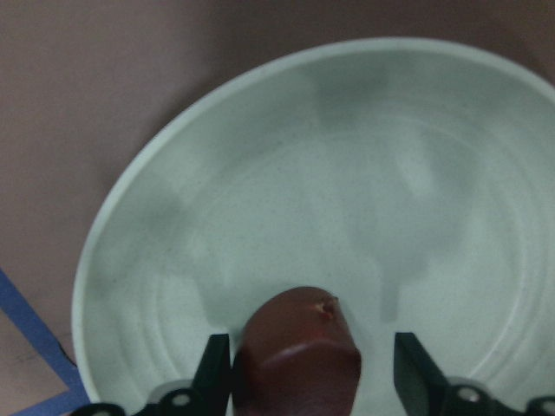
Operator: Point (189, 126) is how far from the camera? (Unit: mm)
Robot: About 110 mm
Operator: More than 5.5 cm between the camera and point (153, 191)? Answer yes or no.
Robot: Yes
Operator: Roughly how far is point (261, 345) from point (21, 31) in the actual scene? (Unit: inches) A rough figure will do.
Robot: About 5 in
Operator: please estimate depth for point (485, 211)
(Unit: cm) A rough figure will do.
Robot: About 16 cm
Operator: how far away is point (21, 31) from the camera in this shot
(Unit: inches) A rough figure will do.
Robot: About 5 in
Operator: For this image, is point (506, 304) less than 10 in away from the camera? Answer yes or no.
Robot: Yes
